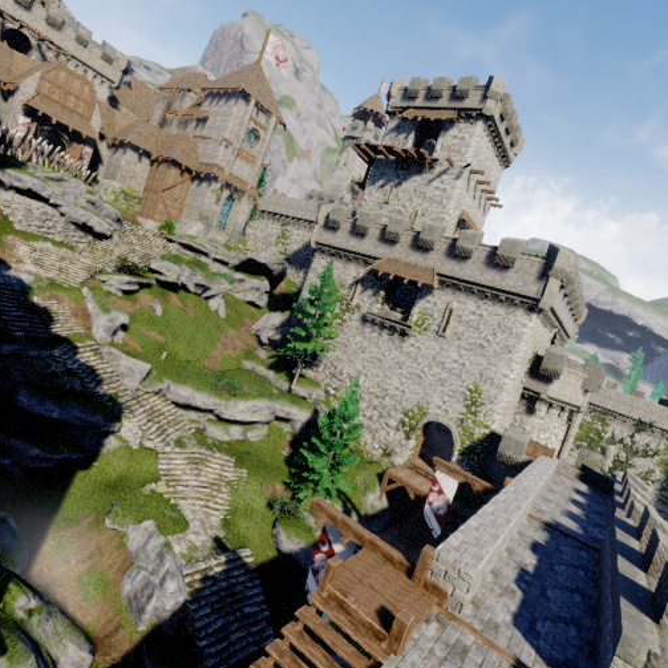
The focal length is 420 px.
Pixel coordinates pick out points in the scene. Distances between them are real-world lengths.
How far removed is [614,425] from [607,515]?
127 feet

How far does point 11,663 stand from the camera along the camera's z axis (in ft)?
40.7

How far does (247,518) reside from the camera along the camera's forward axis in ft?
77.1

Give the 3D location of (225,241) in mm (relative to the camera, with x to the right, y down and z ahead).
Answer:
(-11924, -10317, 46268)

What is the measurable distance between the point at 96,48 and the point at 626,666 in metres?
65.6

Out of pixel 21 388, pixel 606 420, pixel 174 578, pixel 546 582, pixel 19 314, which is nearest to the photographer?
pixel 546 582

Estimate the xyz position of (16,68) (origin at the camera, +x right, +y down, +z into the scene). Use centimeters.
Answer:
(-2707, -2275, 3536)

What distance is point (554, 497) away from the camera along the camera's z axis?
2220cm

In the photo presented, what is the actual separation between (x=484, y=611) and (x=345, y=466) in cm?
1654

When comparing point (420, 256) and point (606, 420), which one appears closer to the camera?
point (420, 256)

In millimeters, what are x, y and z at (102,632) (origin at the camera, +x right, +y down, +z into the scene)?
(-8866, 11427, 16876)

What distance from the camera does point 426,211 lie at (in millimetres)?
39162

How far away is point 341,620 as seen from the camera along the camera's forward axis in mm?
8369

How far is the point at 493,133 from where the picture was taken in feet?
130

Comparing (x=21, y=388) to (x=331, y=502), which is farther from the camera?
(x=331, y=502)

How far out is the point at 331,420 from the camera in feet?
83.9

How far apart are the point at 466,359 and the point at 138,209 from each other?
117 ft

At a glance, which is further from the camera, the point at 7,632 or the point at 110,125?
the point at 110,125

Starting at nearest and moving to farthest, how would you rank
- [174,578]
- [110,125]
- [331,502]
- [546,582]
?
[546,582], [174,578], [331,502], [110,125]

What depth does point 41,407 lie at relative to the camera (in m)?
21.4

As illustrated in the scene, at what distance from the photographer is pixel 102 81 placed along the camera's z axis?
5018cm

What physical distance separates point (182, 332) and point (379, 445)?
56.9 feet

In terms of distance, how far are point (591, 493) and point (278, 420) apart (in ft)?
66.3
